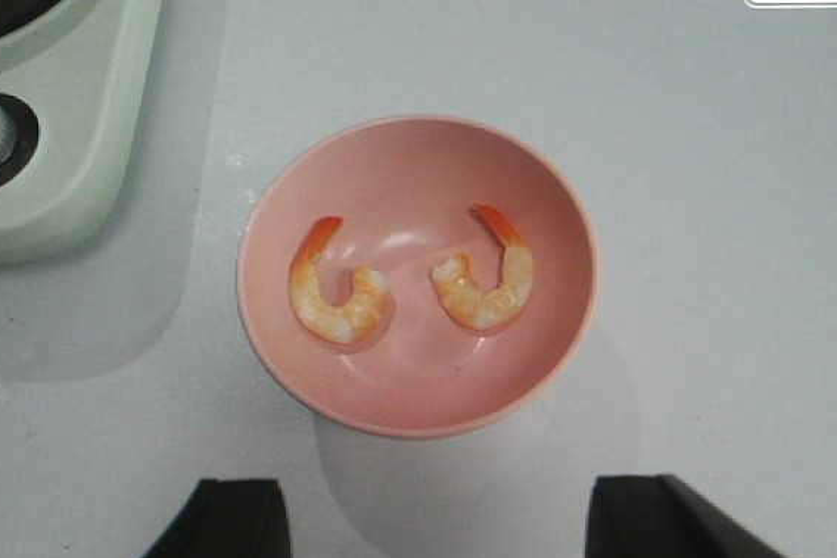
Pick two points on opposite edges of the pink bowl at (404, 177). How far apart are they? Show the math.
Physical size ≈ 13.4 cm
Edge pixels: (237, 277), (596, 277)
Size in the image = 596 − 237 = 359 px
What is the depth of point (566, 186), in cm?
28.4
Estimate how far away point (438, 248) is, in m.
0.329
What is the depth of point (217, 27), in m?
0.400
